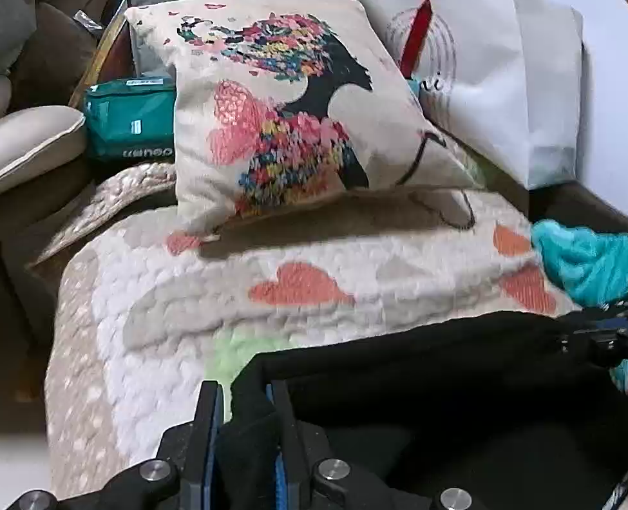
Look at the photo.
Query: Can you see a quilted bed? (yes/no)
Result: yes
